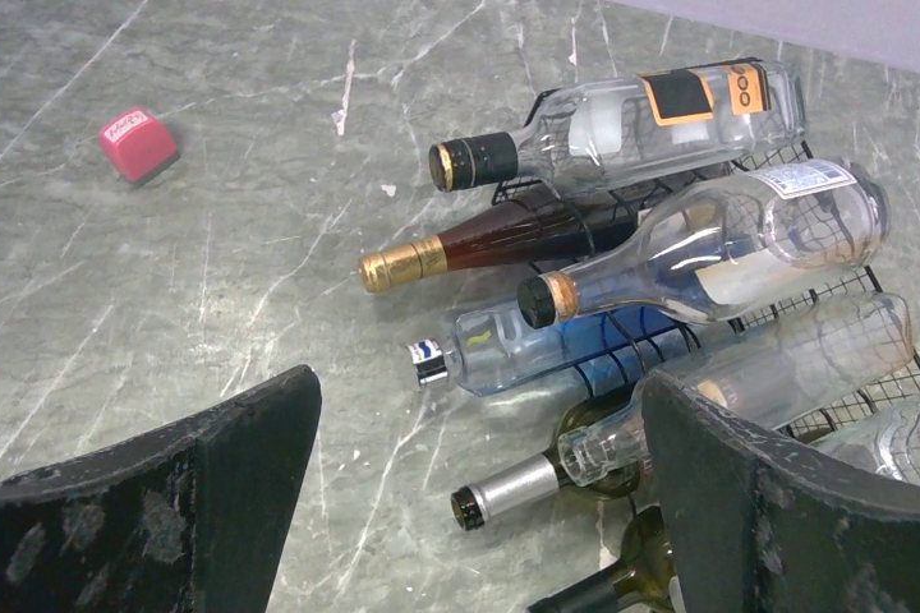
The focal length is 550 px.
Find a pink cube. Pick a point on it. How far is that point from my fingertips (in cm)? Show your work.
Where the fingertips would meet: pixel (479, 375), depth: about 14.9 cm
Pink cube: pixel (139, 142), depth: about 39.4 cm
Ahead = object depth - fingertip depth = 39.4 - 14.9 = 24.5 cm
Right of the fingertips: about -25.5 cm
Down from the fingertips: about -13.8 cm
Distance = sqrt(ahead^2 + right^2 + down^2) = sqrt(24.5^2 + (-25.5)^2 + (-13.8)^2) = 38.0 cm
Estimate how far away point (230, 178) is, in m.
0.44
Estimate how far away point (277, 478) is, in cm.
12.0
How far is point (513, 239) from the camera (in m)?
0.43
